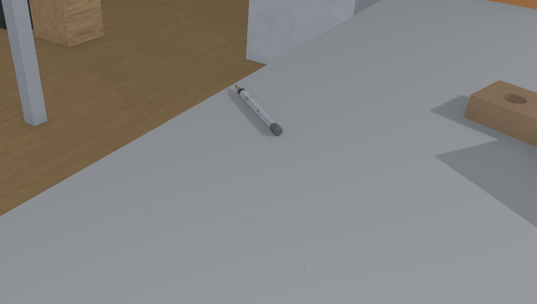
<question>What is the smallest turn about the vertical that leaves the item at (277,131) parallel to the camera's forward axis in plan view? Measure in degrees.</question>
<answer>27</answer>
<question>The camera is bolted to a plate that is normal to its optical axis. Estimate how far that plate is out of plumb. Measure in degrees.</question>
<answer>31</answer>
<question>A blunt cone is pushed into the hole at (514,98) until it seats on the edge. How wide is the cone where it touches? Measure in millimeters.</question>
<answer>21</answer>
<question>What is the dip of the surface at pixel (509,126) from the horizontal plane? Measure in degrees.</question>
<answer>90</answer>
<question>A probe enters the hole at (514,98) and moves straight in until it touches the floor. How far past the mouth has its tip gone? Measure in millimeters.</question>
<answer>7</answer>
